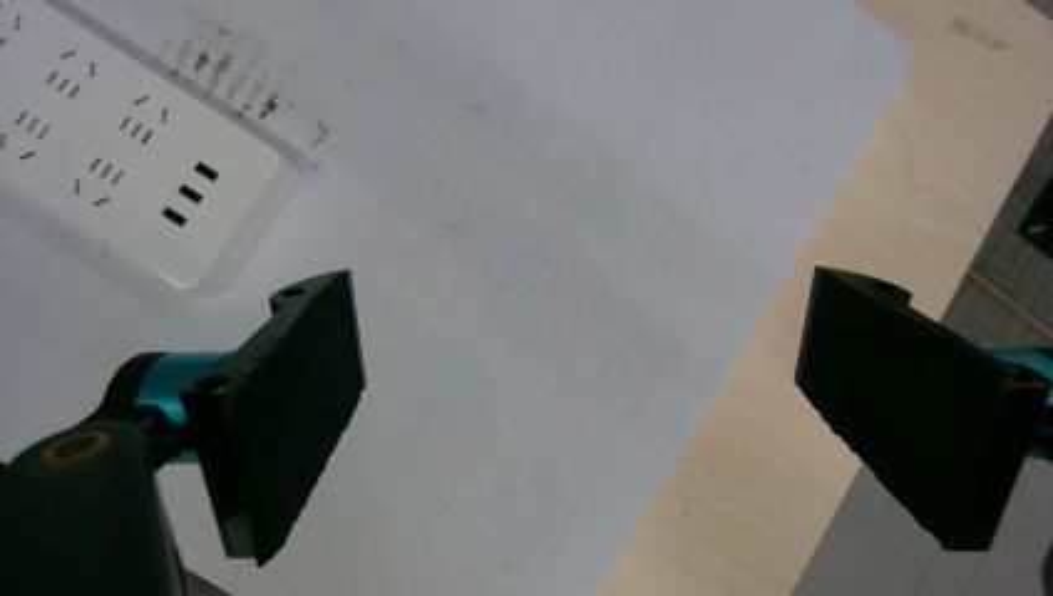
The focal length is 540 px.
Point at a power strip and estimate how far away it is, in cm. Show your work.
Position in the image: (127, 150)
Opposite edges: (65, 219), (157, 75)
Size in the image = sqrt((157 - 65)^2 + (219 - 75)^2) = 171 px
Actual size: about 8.7 cm
Distance from the camera = focal length * actual size / size in the image = 540 * 8.7 / 171 = 27.5 cm
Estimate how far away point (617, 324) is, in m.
0.324
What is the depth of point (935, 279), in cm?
36.1
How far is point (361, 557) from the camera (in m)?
0.305
